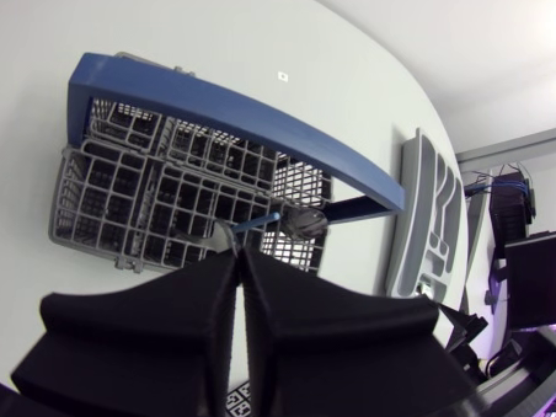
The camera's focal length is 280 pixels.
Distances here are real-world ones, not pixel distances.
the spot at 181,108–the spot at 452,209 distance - 78.2 cm
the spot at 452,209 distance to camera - 67.1 cm
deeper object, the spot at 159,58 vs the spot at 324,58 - the spot at 324,58
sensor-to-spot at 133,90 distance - 8.6 cm
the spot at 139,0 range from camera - 27.7 cm
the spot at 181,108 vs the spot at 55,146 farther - the spot at 55,146
